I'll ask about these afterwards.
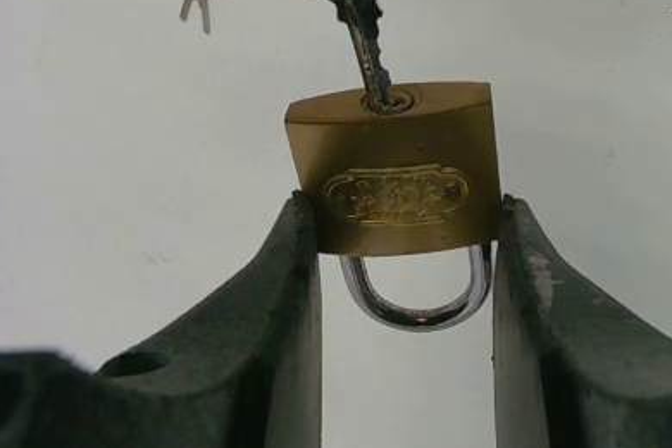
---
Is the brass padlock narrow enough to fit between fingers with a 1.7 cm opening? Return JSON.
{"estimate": false}
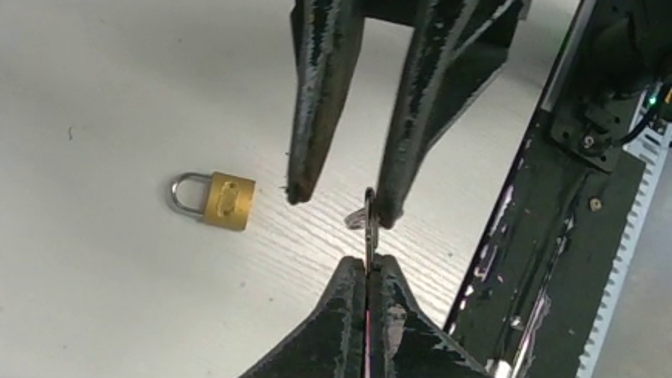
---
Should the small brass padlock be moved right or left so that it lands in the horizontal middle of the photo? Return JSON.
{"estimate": "right"}
